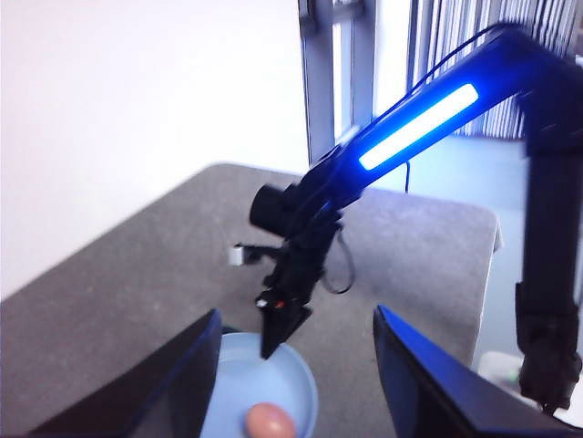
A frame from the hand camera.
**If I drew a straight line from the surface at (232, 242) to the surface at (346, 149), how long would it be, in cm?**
approx. 49.1 centimeters

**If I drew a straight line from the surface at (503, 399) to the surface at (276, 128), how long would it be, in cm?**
approx. 149.9 centimeters

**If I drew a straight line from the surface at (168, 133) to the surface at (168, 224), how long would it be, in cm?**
approx. 24.3 centimeters

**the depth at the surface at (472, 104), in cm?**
approx. 38.2 centimeters

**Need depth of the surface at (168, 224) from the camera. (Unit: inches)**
approx. 37.5 inches

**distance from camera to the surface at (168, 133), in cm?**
approx. 103.5 centimeters

